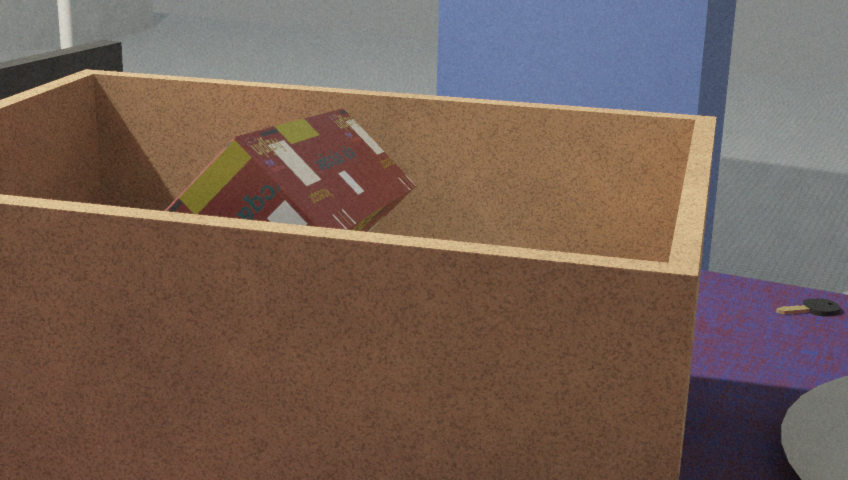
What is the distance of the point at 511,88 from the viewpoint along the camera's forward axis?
2.294 meters

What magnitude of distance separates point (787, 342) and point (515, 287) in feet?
1.364

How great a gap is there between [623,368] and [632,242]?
0.252m

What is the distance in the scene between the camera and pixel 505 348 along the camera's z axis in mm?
457

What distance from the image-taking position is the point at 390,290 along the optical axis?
0.462 metres

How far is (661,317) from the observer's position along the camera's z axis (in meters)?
0.438

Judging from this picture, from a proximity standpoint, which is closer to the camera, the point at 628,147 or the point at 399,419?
the point at 399,419

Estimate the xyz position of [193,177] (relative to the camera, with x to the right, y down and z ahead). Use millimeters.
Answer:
(-141, -38, 748)

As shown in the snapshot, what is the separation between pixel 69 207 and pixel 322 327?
0.114 m

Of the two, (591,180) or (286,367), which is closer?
(286,367)

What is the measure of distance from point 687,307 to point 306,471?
16.9 centimetres

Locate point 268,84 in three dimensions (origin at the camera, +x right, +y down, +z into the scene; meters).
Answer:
(-0.092, -0.092, 0.724)

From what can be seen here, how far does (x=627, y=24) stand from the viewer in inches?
85.16

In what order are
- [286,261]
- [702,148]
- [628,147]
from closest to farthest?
[286,261] < [702,148] < [628,147]

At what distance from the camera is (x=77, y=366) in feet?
1.665

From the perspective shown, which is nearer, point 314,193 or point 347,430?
point 347,430

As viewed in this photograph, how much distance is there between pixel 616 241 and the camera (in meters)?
0.694

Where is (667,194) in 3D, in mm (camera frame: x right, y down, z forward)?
(135, -25, 678)

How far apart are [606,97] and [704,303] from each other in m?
1.389

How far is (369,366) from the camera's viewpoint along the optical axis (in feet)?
1.554

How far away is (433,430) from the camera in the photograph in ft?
1.560

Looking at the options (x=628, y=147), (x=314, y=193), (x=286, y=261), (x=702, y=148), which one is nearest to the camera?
(x=286, y=261)

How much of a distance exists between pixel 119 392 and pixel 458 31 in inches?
73.53
